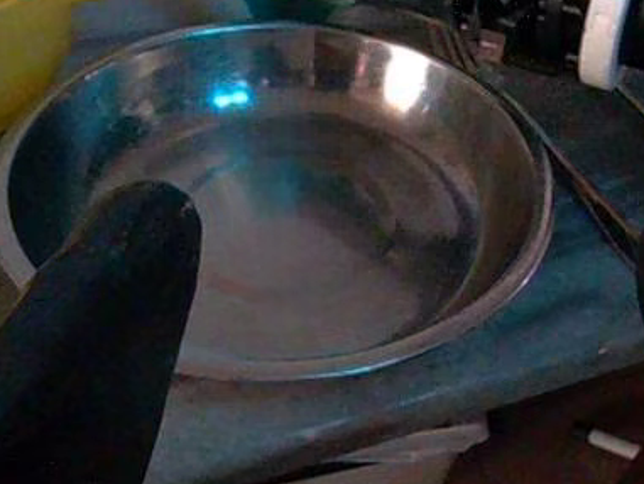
The scene depth at the spot at x=582, y=275 is 209 millimeters.
In this photo, of the spot at x=533, y=236 and the spot at x=342, y=207, the more distant one is the spot at x=342, y=207.
The spot at x=112, y=244 appears at a camera distance of 81 millimeters.
The estimated depth of the spot at x=152, y=413 from the camera is 89 millimeters.
The spot at x=218, y=366 is at a depth of 152 millimeters.
The estimated depth of the spot at x=430, y=126 from the camera is 240 millimeters.
